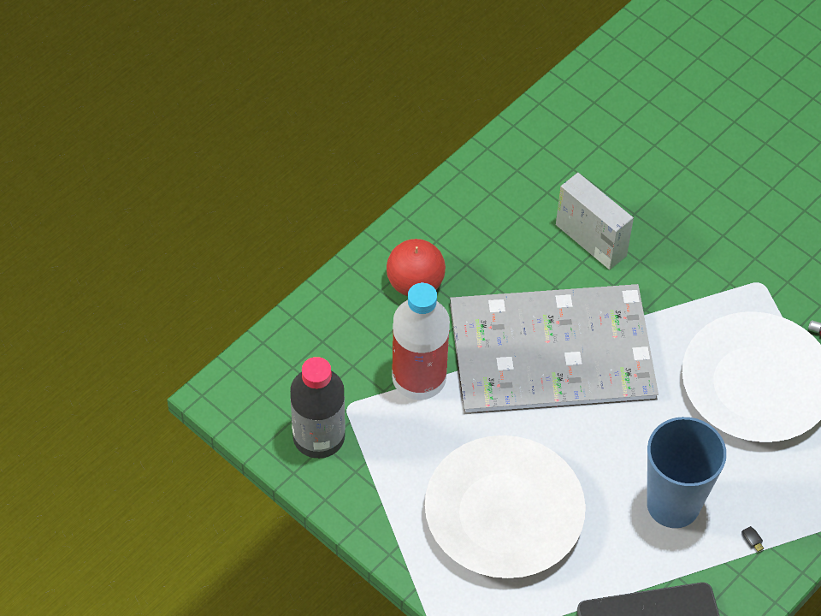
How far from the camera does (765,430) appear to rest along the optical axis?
2.288 metres

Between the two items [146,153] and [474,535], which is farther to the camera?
[146,153]

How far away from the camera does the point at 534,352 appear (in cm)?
233.9

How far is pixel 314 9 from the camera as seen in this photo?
3725mm

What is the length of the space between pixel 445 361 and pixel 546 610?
28.9 centimetres

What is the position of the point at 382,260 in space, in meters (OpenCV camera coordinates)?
(-0.031, -0.054, 2.417)

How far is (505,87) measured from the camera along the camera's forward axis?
363.7 centimetres

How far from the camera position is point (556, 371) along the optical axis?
7.631ft

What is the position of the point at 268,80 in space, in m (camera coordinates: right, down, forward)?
(-0.242, -0.386, 3.636)

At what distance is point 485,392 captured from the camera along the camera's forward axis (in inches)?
90.95

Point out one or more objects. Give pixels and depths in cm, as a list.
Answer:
- book (552,349): 234.1 cm

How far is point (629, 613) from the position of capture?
2173 mm

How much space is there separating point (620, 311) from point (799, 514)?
0.302m

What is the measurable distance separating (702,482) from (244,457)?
1.605 ft

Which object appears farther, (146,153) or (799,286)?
(146,153)

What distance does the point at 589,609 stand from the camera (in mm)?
2175

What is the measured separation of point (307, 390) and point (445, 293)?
0.272 metres

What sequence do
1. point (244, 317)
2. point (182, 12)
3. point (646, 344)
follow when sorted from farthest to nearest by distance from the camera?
1. point (182, 12)
2. point (244, 317)
3. point (646, 344)
